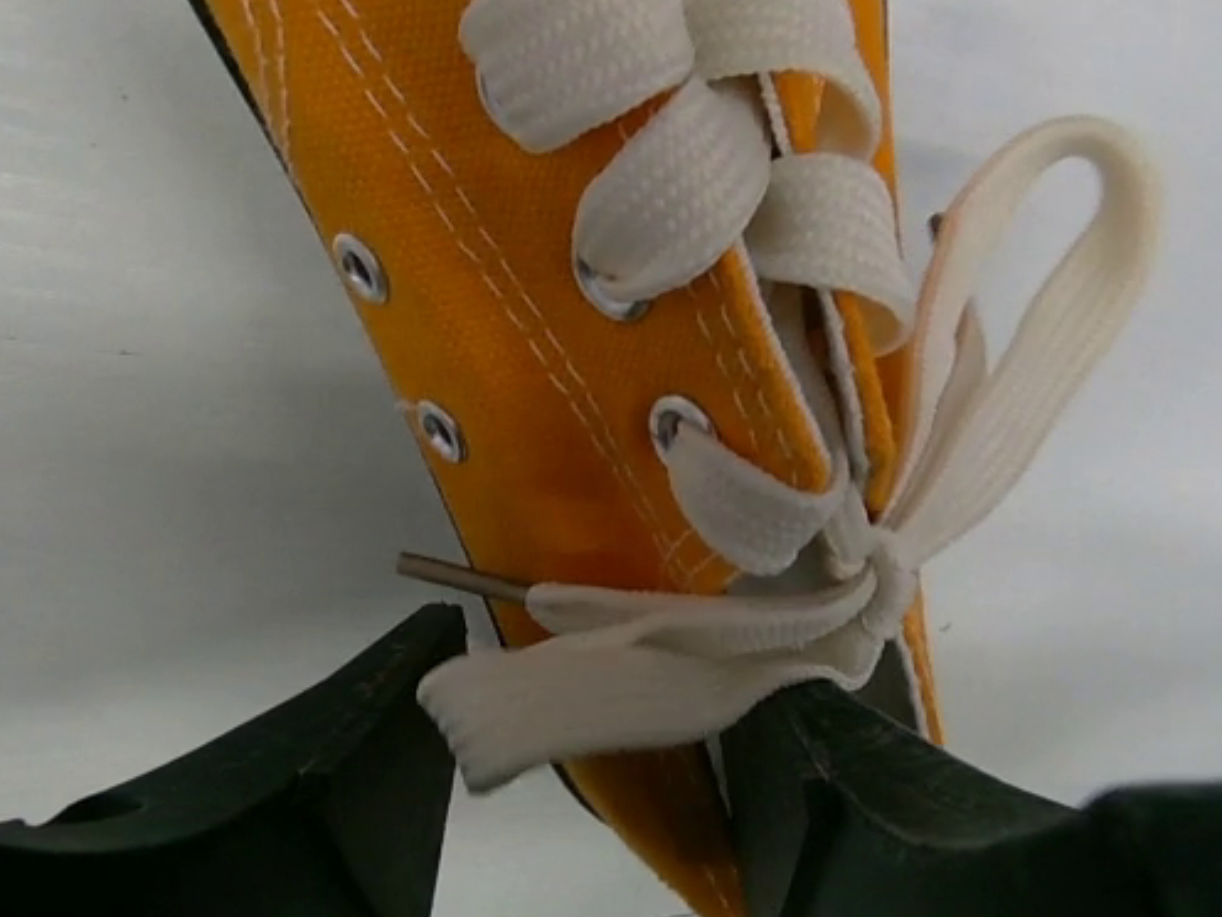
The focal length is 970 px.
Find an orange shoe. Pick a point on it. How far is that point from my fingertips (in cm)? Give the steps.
Where the fingertips would meet: pixel (587, 626), depth ≈ 14.9 cm
Orange shoe: pixel (582, 149), depth ≈ 8.1 cm
Ahead = object depth - fingertip depth = 8.1 - 14.9 = -6.8 cm
Right of the fingertips ≈ 0.2 cm
Down from the fingertips ≈ -4.8 cm
Straight-line distance = sqrt(ahead^2 + right^2 + down^2) = sqrt((-6.8)^2 + 0.2^2 + (-4.8)^2) = 8.3 cm
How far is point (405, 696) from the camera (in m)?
0.113
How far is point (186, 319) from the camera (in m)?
0.132
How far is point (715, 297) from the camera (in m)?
0.082
